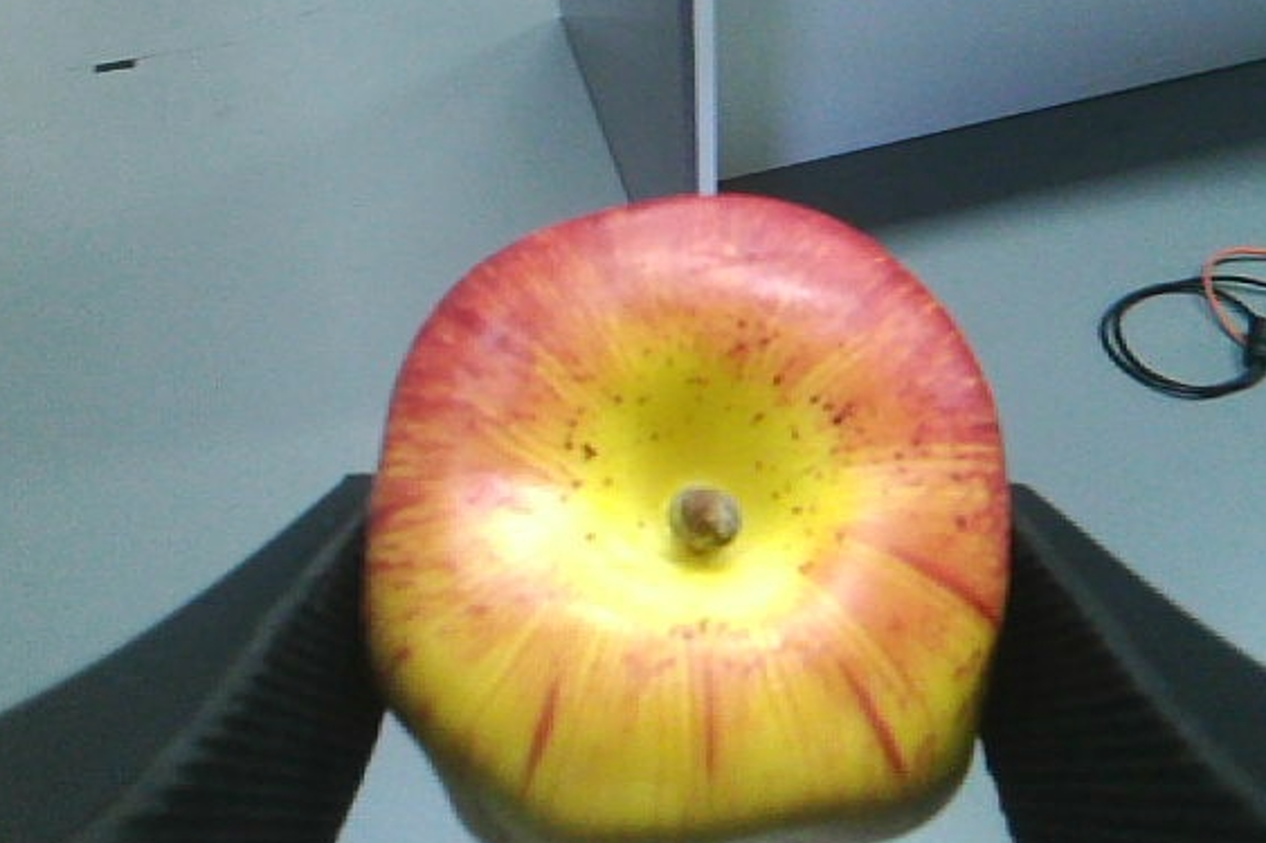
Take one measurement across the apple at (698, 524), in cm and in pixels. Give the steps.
Real span ~ 7.1 cm
Endpoints: (369, 528), (1007, 521)
Span in pixels = sqrt((1007 - 369)**2 + (528 - 521)**2) = 638 px
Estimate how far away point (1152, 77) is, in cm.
175.1
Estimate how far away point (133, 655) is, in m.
0.229
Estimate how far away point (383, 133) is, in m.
1.706
